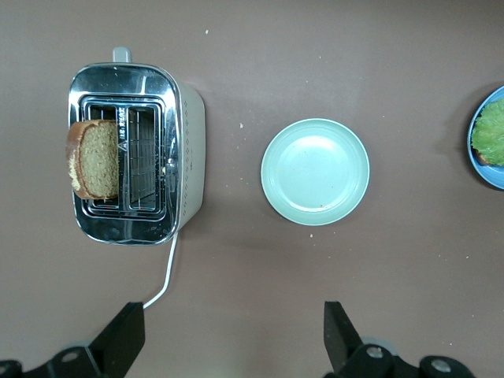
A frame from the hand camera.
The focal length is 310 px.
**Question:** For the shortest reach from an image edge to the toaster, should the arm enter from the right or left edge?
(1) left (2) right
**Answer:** (1) left

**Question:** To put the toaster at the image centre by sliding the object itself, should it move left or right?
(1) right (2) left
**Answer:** (1) right

